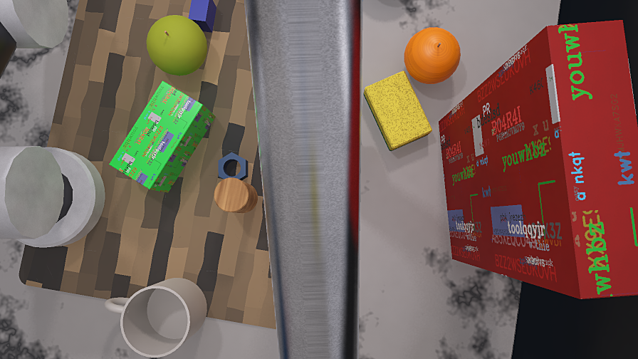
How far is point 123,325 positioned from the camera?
1.839 ft

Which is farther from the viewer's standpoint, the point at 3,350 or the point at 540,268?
the point at 3,350

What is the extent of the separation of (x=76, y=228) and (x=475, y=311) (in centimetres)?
56.3

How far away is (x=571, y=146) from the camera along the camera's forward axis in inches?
12.79

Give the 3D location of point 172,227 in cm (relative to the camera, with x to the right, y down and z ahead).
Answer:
(-21.0, 6.9, 64.9)

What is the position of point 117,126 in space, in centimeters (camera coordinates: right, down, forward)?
(-29.5, -7.8, 66.3)

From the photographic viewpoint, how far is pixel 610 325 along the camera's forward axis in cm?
53.9

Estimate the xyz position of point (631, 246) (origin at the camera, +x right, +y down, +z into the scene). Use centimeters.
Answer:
(22.0, 4.7, 31.8)

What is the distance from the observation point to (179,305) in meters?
0.635

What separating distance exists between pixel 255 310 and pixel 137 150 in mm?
271

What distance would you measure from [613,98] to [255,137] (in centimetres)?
45.0

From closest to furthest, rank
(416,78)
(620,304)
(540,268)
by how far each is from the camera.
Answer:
(540,268) → (620,304) → (416,78)

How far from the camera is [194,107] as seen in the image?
0.593 metres

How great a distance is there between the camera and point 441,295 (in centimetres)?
63.6

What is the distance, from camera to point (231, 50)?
0.671m

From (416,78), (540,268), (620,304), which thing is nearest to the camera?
(540,268)

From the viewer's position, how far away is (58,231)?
616mm

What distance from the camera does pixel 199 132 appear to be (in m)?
0.636

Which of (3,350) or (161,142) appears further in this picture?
(3,350)

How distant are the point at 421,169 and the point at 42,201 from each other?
1.605ft

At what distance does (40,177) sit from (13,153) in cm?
4.4

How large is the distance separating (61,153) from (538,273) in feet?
1.985
